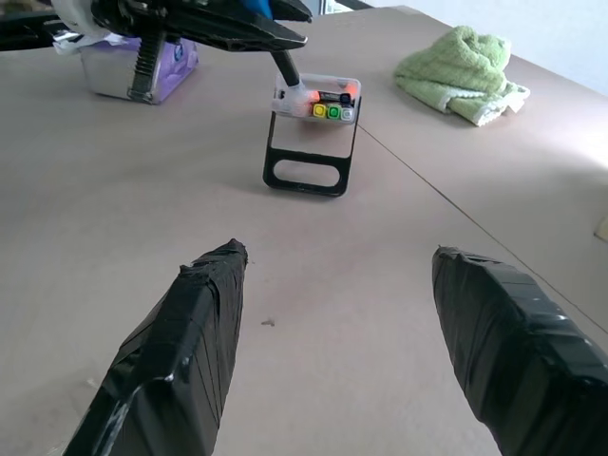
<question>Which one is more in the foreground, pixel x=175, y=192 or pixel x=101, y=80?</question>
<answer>pixel x=175, y=192</answer>
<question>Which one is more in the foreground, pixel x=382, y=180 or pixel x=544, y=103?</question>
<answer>pixel x=382, y=180</answer>
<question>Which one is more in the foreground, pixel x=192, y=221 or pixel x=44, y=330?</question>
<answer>pixel x=44, y=330</answer>
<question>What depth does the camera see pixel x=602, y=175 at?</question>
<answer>38.1 cm</answer>
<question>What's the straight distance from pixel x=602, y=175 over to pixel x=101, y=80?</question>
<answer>54.7 cm</answer>
